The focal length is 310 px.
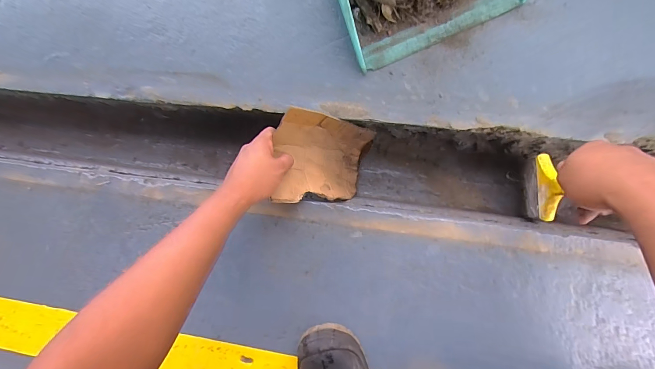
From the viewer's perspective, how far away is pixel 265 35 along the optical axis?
506 mm

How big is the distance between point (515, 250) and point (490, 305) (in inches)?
3.65

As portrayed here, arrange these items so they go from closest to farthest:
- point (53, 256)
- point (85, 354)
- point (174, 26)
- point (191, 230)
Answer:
point (85, 354), point (191, 230), point (174, 26), point (53, 256)

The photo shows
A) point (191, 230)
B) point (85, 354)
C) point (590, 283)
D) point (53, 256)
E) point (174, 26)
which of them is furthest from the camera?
point (53, 256)

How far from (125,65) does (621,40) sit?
769 millimetres

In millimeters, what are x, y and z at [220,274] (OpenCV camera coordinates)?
(-182, 154, 533)

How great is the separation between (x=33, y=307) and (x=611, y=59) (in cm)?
110.0

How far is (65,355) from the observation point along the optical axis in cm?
23.7

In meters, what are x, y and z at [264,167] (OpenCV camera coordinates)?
(-0.083, -0.023, 0.410)

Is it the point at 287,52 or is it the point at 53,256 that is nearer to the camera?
the point at 287,52

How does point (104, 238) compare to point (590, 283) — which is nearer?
point (590, 283)

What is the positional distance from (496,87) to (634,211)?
265mm

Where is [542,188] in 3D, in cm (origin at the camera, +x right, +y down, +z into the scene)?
(31.5, 0.6, 45.6)

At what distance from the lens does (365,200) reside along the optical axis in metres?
0.543

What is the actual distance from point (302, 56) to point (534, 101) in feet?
1.169

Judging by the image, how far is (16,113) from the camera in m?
0.684

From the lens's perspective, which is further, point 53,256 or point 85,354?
point 53,256

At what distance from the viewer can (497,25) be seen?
18.12 inches

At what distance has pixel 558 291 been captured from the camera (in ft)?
1.506

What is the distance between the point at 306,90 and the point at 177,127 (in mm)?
303

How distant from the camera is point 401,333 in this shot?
0.488 metres

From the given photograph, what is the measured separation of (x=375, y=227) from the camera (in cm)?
49.4

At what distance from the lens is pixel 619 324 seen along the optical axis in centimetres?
44.9
